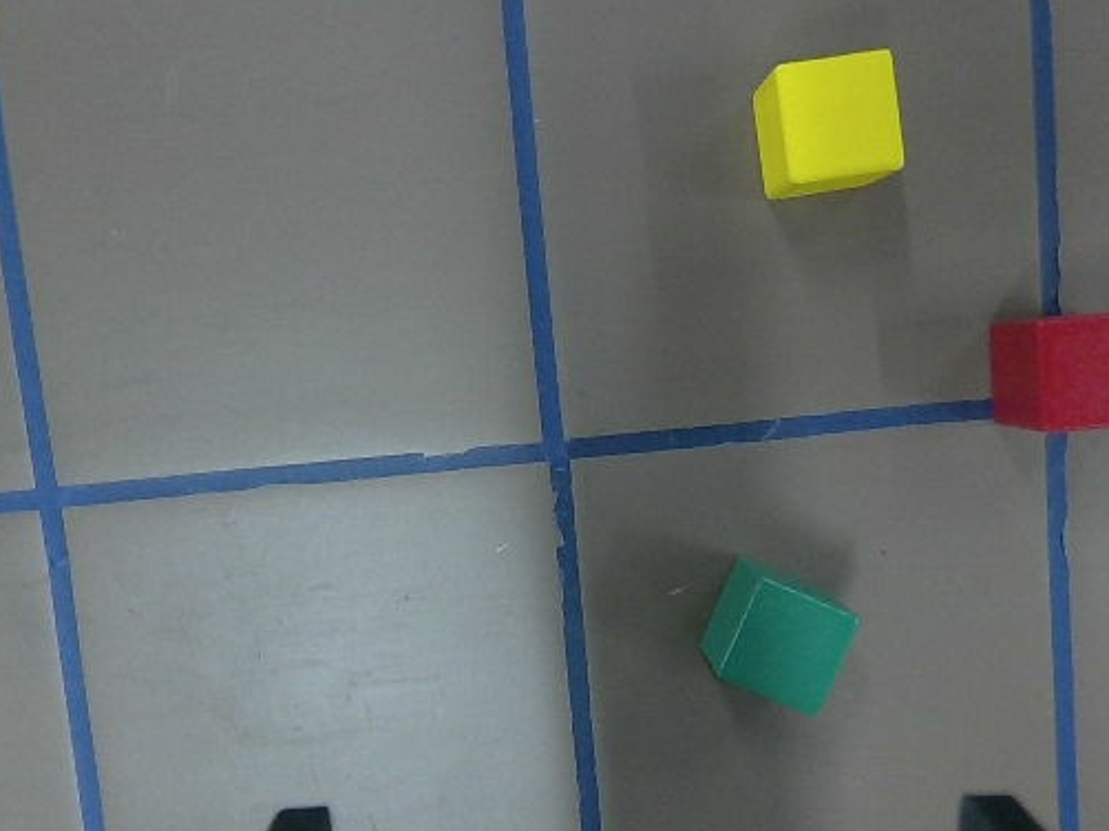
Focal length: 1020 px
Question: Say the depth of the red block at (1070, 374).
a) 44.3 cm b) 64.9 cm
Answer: a) 44.3 cm

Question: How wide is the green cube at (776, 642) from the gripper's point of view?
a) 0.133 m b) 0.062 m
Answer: b) 0.062 m

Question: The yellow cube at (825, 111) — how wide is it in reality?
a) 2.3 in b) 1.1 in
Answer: a) 2.3 in

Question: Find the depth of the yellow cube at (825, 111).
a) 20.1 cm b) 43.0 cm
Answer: b) 43.0 cm

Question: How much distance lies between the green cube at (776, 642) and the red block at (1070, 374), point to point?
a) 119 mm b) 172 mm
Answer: b) 172 mm

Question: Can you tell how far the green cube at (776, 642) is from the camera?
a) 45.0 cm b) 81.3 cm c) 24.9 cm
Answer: a) 45.0 cm

